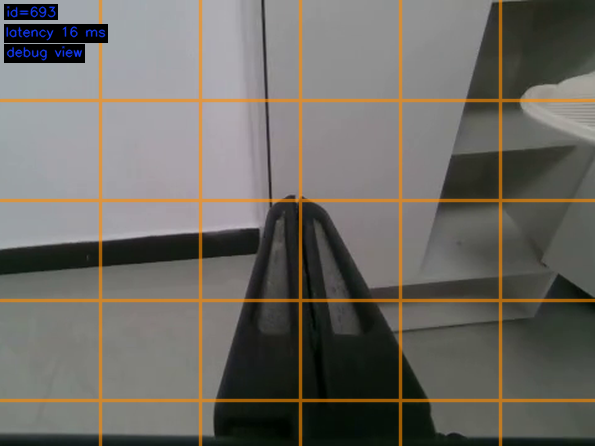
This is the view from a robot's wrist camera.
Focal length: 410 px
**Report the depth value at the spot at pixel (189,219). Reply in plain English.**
It's about 72.8 cm away.

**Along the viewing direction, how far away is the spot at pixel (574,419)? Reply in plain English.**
Estimated at 59.6 cm.

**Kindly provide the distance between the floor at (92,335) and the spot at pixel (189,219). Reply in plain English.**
They're about 25.5 cm apart.

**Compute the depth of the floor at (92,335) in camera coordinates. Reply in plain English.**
It's about 64.1 cm away.

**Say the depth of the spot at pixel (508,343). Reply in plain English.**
68.4 cm from the camera.

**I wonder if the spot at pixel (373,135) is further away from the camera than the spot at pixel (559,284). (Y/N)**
N

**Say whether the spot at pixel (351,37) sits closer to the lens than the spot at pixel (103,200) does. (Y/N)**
Y

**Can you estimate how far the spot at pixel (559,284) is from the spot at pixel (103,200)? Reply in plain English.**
Best guess: 84.0 cm.

